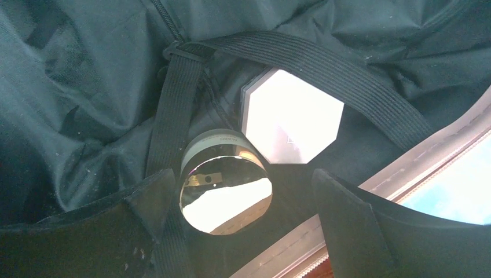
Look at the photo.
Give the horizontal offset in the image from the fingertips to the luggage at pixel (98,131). Left: 3.9 inches.
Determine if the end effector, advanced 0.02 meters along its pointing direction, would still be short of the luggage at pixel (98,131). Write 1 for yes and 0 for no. 1
